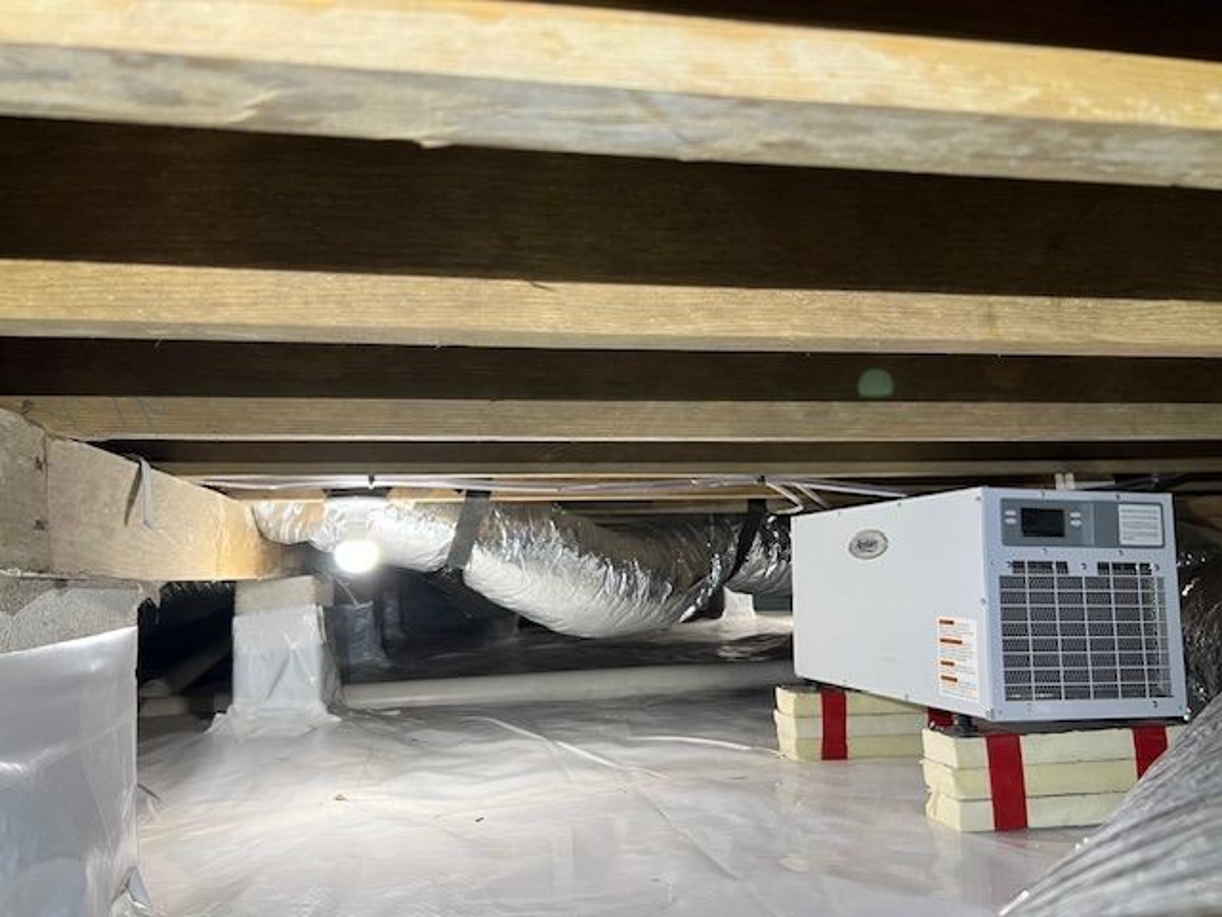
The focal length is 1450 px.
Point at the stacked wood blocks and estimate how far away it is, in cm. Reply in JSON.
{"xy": [1035, 776], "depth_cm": 213.7}
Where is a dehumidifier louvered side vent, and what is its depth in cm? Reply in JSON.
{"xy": [1083, 631], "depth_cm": 211.6}
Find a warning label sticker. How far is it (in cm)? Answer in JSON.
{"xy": [957, 658], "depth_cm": 213.3}
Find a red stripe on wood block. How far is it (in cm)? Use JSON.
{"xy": [1007, 782], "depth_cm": 212.8}
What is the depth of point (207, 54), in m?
1.025
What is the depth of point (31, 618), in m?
1.530
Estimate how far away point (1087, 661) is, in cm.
212.0
